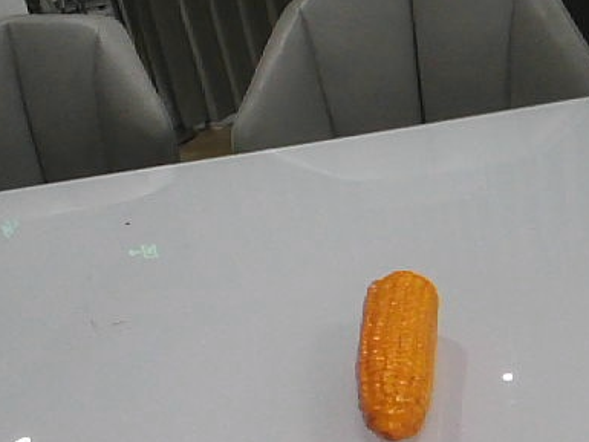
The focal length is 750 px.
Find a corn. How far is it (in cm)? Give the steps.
Pixel: (397, 344)
Opposite edges: (358, 352), (434, 358)
Size in the image = √((434 − 358)² + (358 − 352)²) = 76 px
Physical size ≈ 4.1 cm
Distance = focal length × physical size ÷ size in the image = 750 × 4.1 ÷ 76 = 40.5 cm
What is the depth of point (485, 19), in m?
0.956
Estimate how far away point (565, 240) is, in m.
0.560
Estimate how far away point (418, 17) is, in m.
1.001
